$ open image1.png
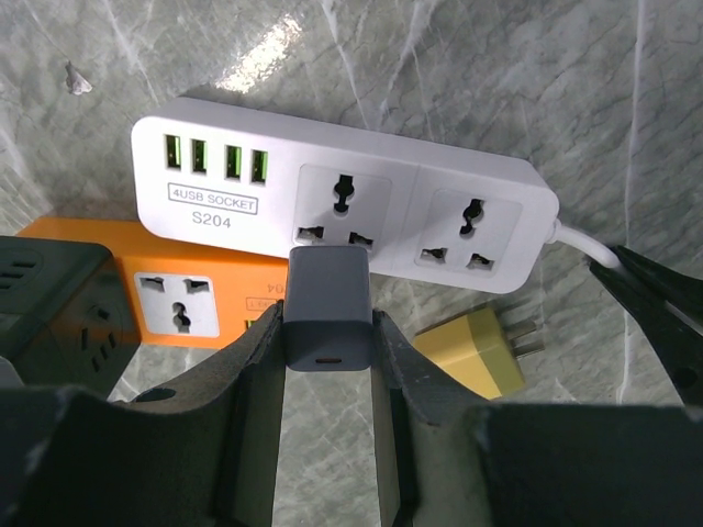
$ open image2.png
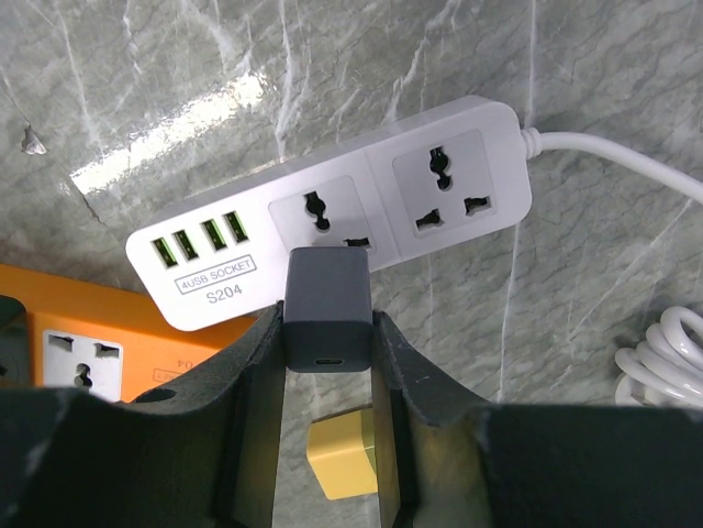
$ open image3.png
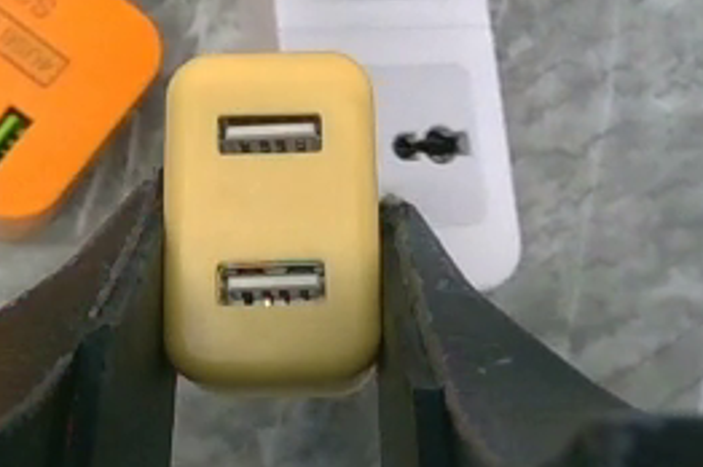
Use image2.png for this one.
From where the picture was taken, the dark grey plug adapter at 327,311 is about 129 millimetres away.
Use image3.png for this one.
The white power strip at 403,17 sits 224 millimetres from the camera.
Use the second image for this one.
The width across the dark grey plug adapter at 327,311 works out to 27 millimetres.
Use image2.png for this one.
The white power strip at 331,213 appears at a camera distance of 166 millimetres.
